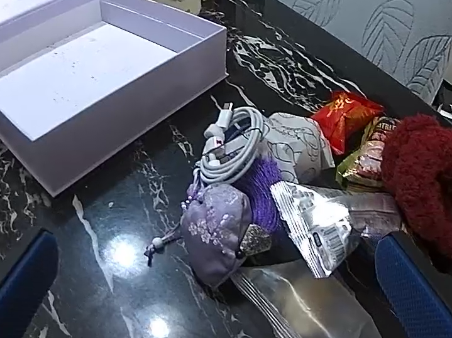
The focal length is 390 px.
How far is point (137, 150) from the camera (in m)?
0.327
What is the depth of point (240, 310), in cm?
21.8
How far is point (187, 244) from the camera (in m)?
0.226
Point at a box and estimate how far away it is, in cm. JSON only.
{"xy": [69, 66], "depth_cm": 42.3}
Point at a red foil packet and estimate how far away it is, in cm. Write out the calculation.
Position in the image: (348, 111)
Opposite edges: (329, 102), (359, 130)
Size in pixels = √((359 − 329)² + (130 − 102)²) = 41 px
Actual size ≈ 3.6 cm
Distance from the camera = focal length × actual size ÷ size in pixels = 390 × 3.6 ÷ 41 = 34.2 cm
